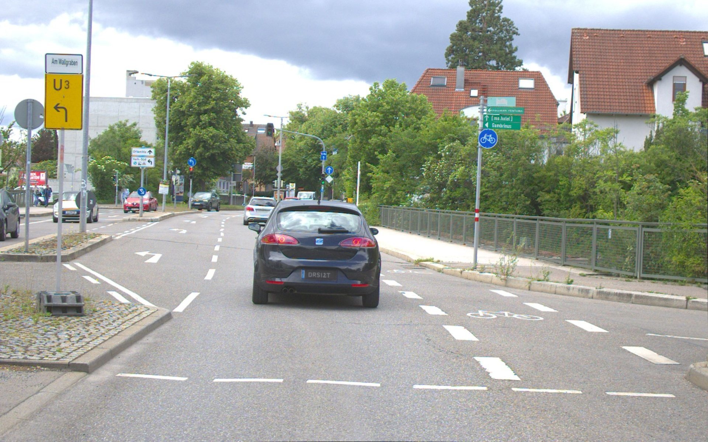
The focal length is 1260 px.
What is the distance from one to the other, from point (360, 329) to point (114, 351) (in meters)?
3.97

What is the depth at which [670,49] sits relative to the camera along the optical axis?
232ft

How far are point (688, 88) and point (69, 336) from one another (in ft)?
191

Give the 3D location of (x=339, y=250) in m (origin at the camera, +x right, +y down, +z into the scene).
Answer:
(-0.16, 0.43, 16.27)

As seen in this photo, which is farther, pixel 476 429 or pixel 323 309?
pixel 323 309

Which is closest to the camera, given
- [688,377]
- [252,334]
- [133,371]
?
[133,371]

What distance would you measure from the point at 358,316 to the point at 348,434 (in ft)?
26.3

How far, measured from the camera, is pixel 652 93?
67.5 metres

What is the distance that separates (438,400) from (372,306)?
6.63 metres

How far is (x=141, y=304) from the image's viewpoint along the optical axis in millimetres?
16236

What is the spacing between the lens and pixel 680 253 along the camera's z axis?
919 inches

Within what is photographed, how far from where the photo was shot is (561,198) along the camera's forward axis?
58688 mm

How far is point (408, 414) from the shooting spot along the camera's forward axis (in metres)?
8.97

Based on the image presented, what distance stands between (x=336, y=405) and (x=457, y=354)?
3.57 meters

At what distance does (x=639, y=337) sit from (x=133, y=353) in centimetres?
627

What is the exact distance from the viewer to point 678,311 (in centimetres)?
1907

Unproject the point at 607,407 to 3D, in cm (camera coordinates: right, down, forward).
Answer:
(191, 142, 940)

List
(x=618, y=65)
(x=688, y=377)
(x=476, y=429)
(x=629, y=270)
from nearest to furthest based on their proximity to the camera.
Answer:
(x=476, y=429) < (x=688, y=377) < (x=629, y=270) < (x=618, y=65)

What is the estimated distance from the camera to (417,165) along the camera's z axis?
6575cm

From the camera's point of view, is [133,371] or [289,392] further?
[133,371]

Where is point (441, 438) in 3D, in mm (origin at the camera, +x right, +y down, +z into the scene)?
(573, 1409, 8046)

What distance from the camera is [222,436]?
7.92 m

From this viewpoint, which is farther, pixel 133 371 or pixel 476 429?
pixel 133 371
